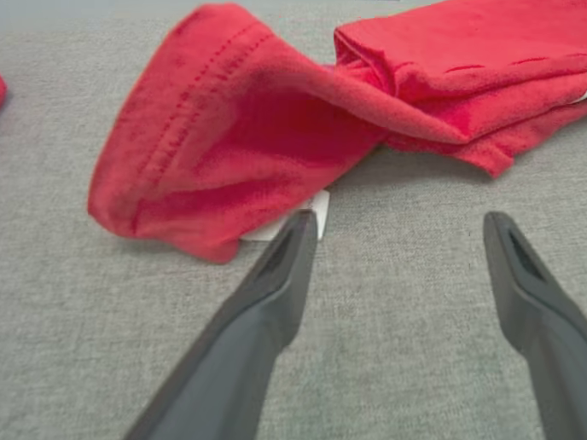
Seen from the camera, the surface at (412,342) lies further off than the surface at (240,429) by about 64 mm.
The surface at (43,118) is more remote from the camera than the surface at (16,237) by 54 mm.
The depth of the surface at (304,151) is 156 mm.
Depth comparison of the surface at (87,118) and the surface at (518,176): the farther is the surface at (87,118).
